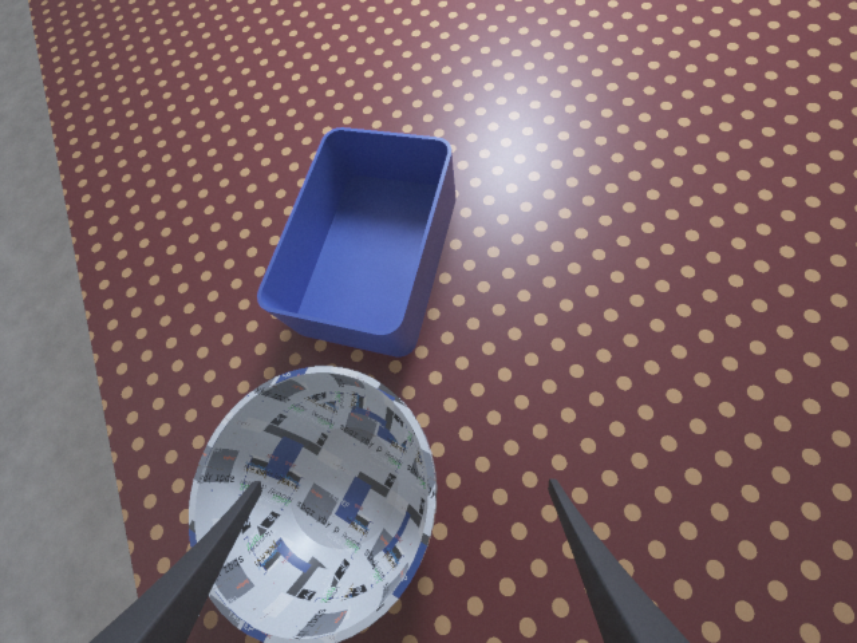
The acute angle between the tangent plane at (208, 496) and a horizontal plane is 86 deg.
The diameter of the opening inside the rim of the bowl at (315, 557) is 12 centimeters.
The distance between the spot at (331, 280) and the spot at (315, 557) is 19 centimeters.
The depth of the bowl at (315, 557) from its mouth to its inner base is 5 centimeters.
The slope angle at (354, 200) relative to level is 0 deg.
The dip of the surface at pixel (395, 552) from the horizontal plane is 54 deg.
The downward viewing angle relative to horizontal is 69 deg.
